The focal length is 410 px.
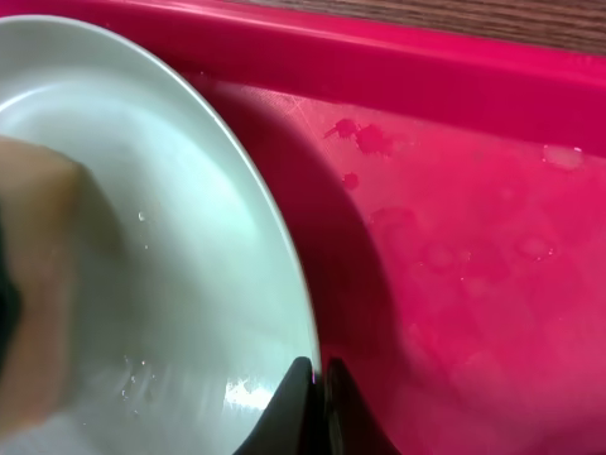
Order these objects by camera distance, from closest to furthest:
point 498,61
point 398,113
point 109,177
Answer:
point 498,61 → point 398,113 → point 109,177

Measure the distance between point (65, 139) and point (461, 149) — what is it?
11.9cm

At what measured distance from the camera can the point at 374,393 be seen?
0.349 ft

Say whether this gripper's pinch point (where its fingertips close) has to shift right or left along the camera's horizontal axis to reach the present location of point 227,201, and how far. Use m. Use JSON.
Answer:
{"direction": "left", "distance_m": 0.023}

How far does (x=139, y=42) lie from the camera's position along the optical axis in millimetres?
116

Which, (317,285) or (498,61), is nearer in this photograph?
(498,61)

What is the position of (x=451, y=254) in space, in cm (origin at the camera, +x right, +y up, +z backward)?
(3.6, -0.7, -9.7)

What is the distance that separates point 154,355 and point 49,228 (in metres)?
0.051

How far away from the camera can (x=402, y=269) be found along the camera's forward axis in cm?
10.2

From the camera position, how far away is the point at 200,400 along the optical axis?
0.122m

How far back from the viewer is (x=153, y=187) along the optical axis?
4.73 inches

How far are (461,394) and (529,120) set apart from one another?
2.60 inches

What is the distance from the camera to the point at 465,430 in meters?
0.099

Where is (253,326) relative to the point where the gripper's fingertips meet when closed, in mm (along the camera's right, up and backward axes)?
(-17, 7, -18)

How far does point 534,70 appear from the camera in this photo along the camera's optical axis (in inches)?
2.99

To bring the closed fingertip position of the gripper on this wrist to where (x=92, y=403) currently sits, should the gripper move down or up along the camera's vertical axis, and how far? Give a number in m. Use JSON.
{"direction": "down", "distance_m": 0.023}

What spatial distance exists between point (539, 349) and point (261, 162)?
0.083 m

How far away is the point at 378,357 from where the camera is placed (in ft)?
0.346

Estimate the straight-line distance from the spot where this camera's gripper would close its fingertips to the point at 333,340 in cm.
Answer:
1.6

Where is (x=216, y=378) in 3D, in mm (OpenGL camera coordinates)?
(-25, -44, -119)

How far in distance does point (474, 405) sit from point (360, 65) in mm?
85

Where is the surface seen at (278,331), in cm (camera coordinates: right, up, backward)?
(-0.6, -2.8, -10.9)

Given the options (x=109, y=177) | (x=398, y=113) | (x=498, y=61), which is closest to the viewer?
(x=498, y=61)

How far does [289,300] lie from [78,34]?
0.301ft

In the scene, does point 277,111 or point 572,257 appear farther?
point 277,111

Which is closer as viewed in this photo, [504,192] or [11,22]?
[504,192]

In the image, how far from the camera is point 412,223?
10.0 cm
